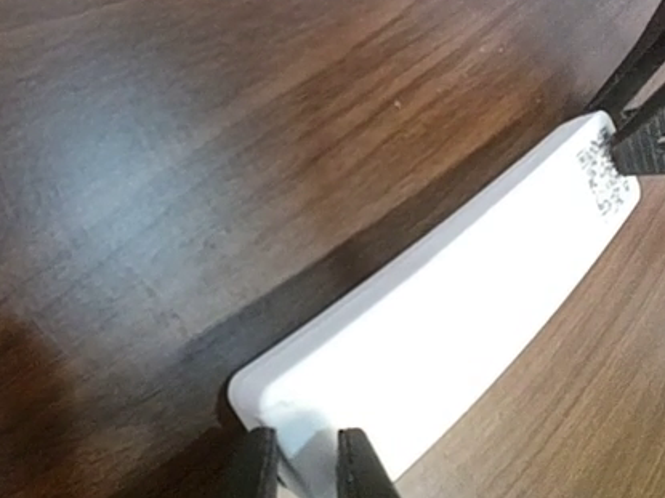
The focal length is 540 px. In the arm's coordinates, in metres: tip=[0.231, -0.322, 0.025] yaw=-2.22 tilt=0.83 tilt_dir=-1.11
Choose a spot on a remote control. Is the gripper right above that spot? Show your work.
Remote control: at (463, 300)
Spot straight below the gripper: (307, 451)
Offset right in the image ≈ 0.039 m
Offset up in the image ≈ 0.030 m
Image right, in the arm's axes = (cos(yaw), sin(yaw)) = (cos(-2.22), sin(-2.22)) = (-0.605, -0.797)
Image up, in the arm's axes = (-sin(yaw), cos(yaw)) = (0.797, -0.605)
Move = offset right * image right + offset up * image up = 0.039 * (-0.605, -0.797) + 0.030 * (0.797, -0.605) = (0.000, -0.049) m
Target = tip + move = (0.231, -0.322) + (0.000, -0.049) = (0.231, -0.371) m
Distance to move = sqrt(0.000^2 + (-0.049)^2) = 0.049 m
Lined up (within 0.02 m)? 0.049 >= 0.02, so no
